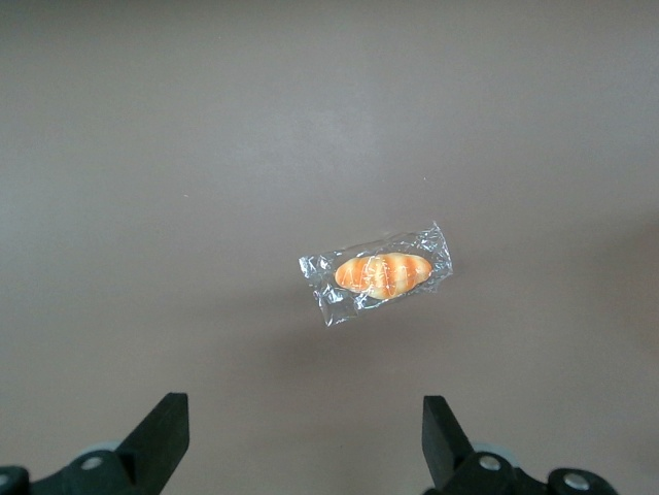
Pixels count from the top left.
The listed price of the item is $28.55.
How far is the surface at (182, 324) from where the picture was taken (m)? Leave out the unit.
0.576
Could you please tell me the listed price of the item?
The listed price is $28.55.
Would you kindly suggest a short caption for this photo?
Wrapped bread before an open gripper
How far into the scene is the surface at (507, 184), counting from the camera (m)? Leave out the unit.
0.556
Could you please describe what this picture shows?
A small bread-like item in clear plastic wrapping lies on a plain greyish surface, with two dark gripper fingers visible at the bottom edge.
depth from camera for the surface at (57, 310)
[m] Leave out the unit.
0.571
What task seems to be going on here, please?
Possibly picking up a wrapped item
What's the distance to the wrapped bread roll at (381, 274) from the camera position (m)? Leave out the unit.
0.546
